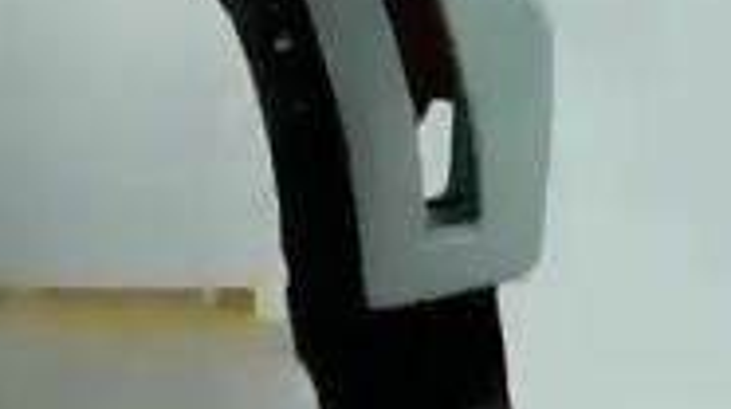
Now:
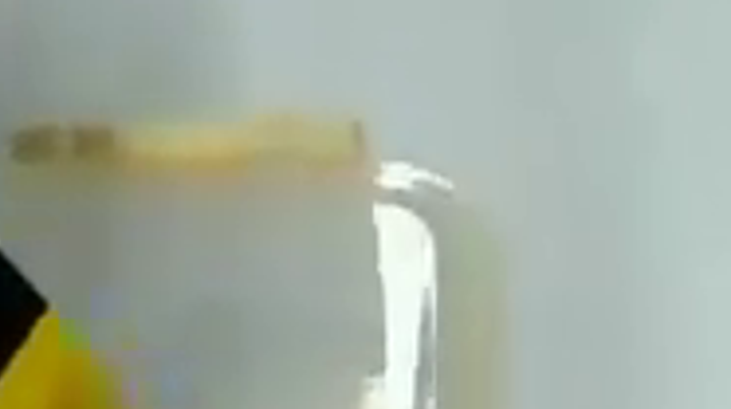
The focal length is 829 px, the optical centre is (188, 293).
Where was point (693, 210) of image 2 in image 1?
hidden
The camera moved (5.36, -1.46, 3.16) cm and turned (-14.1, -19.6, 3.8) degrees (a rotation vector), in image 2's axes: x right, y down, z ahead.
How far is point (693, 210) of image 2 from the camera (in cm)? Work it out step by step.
Same point in image 1: hidden, so can't triangulate
Depth by eye ≈ 18.1 cm
